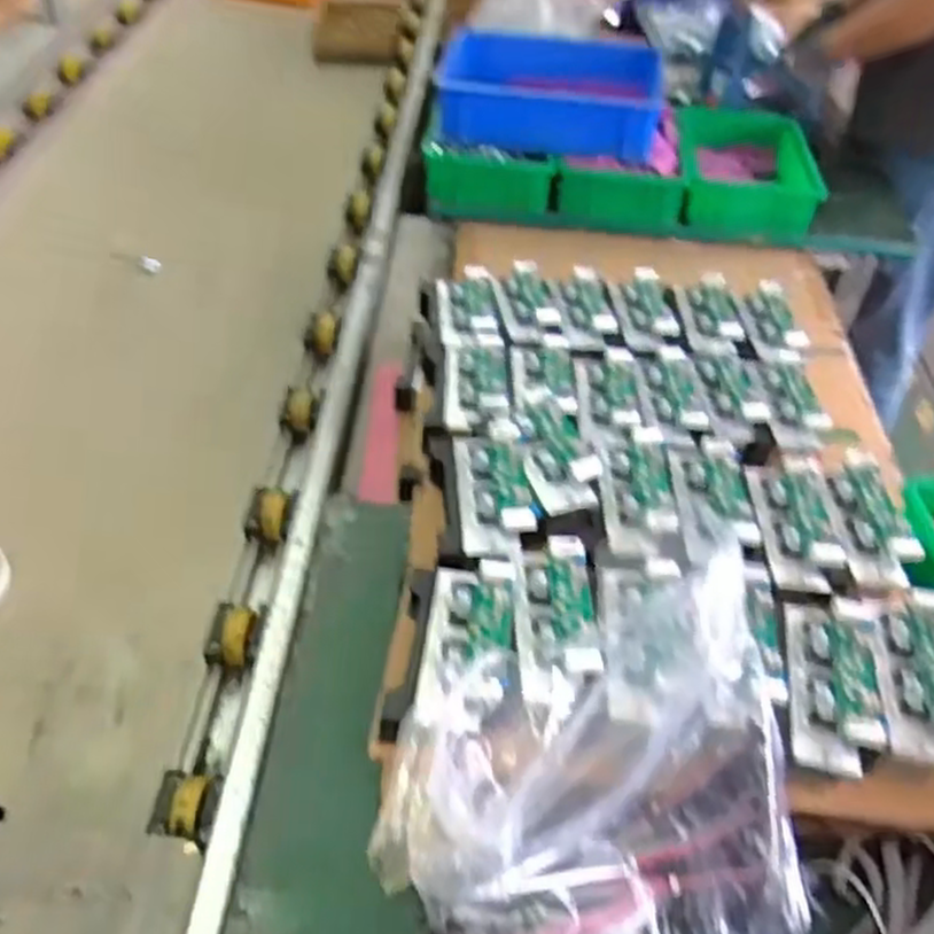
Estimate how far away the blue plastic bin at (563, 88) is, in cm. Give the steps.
Edges: (434, 84), (662, 105)
Real size ≈ 31.7 cm
Apparent size = √((662 − 434)² + (105 − 84)²) = 229 px
Focal length ≈ 900 px
Depth = focal length × real size / apparent size = 900 × 31.7 / 229 = 124.6 cm
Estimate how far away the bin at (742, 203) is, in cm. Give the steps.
Edges: (682, 178), (823, 178)
Real size ≈ 20.3 cm
Apparent size = 823 − 682 = 141 px
Depth = focal length × real size / apparent size = 900 × 20.3 / 141 = 129.6 cm
